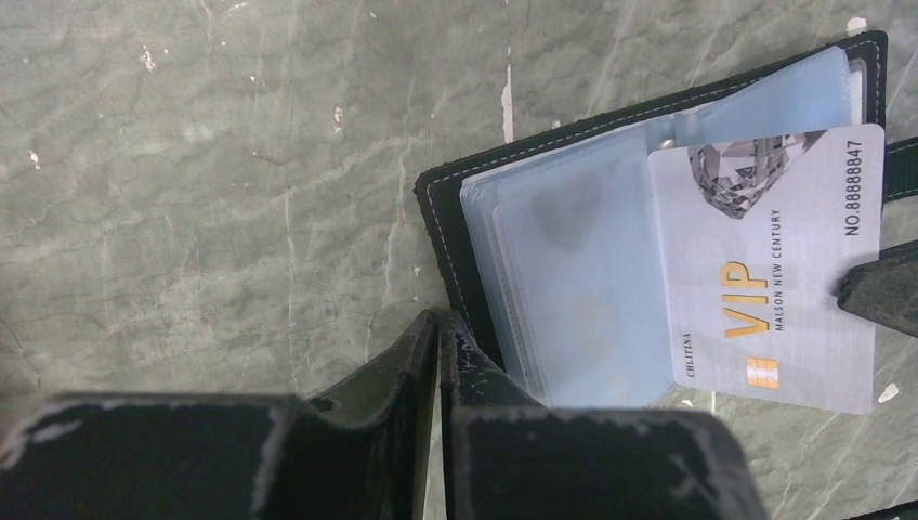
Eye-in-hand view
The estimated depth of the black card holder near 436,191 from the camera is 134 mm.
